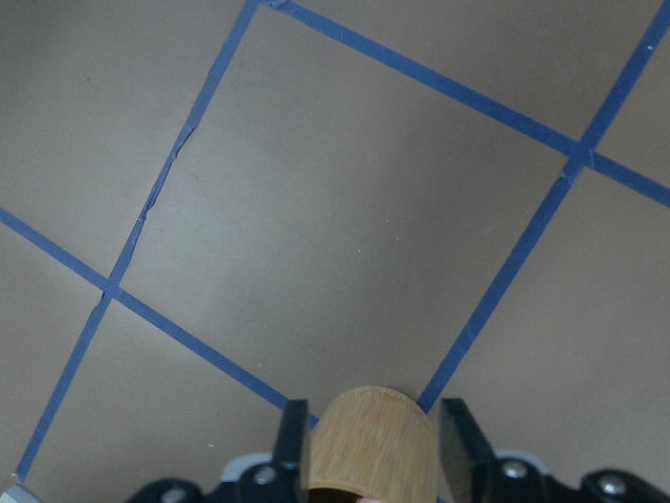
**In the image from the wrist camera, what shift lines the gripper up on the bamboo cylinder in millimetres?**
right: 6, down: 47

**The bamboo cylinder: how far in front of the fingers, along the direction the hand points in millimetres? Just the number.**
81

